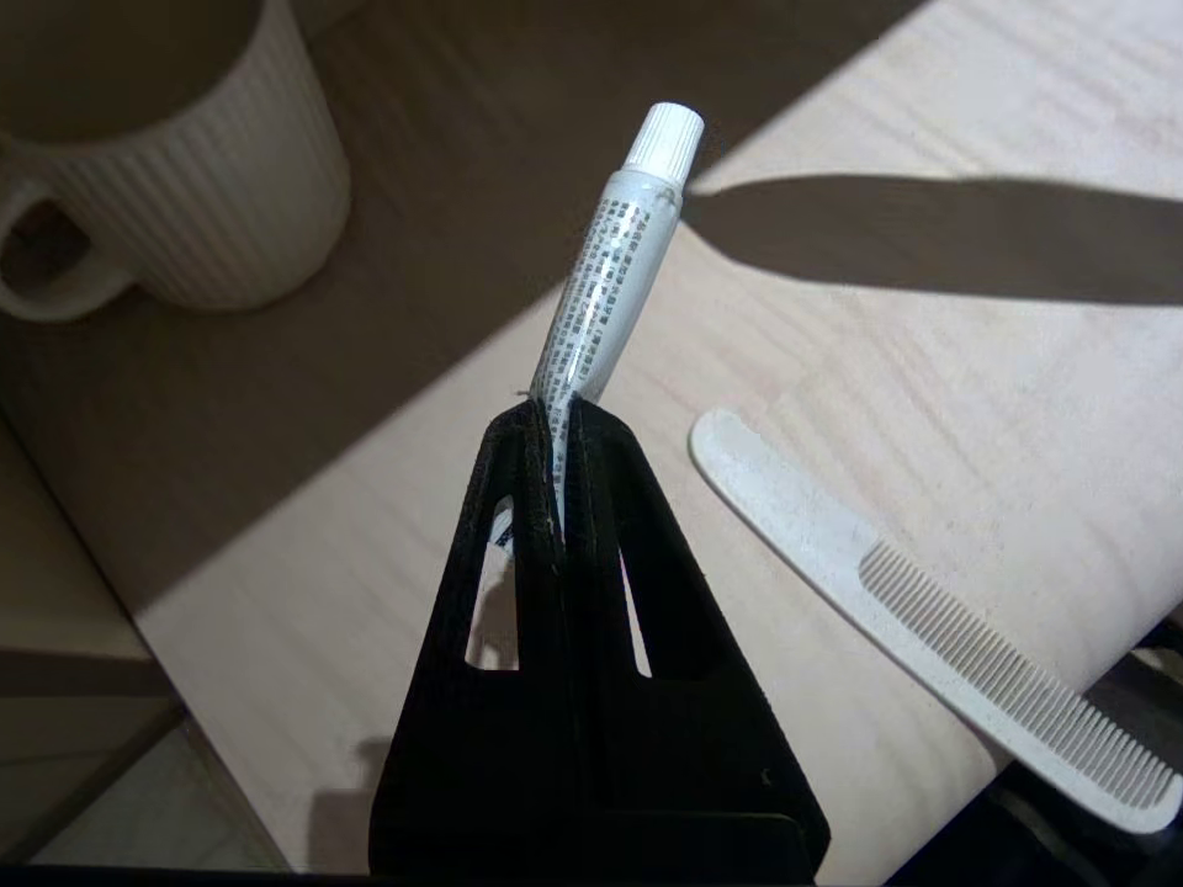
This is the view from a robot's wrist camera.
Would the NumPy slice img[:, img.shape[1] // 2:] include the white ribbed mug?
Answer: no
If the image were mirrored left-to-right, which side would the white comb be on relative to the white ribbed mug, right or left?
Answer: left
